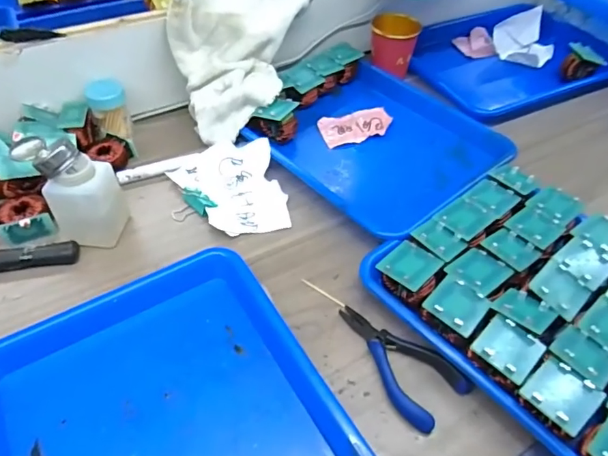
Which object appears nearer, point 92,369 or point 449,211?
point 92,369

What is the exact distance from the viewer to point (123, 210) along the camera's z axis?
52.9 cm

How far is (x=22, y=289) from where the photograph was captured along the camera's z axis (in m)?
0.47

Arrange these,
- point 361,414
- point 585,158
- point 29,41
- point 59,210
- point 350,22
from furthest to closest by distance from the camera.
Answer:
point 350,22, point 585,158, point 29,41, point 59,210, point 361,414

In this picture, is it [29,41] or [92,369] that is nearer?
[92,369]

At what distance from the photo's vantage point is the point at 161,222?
1.750 ft

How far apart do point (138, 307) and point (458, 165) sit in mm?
413

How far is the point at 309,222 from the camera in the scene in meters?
0.53

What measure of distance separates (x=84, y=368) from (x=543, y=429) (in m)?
0.38

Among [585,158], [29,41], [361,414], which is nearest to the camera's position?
[361,414]

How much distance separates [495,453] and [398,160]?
1.184ft

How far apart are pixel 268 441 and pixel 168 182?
0.33 m

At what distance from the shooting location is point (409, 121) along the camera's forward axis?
662mm

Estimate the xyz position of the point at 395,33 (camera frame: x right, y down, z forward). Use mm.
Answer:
(134, -285, 684)

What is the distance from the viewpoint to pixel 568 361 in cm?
36.9

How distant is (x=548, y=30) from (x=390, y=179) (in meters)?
0.53

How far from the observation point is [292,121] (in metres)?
0.62

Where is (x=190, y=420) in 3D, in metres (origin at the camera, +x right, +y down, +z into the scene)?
(-0.094, 0.158, 0.384)

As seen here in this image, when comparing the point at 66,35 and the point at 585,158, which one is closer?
the point at 66,35

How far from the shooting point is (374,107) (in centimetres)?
68.9

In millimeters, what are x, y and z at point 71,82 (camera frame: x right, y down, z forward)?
(-291, -182, 587)

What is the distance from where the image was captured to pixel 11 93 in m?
0.56

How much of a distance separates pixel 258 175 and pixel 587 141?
473 millimetres
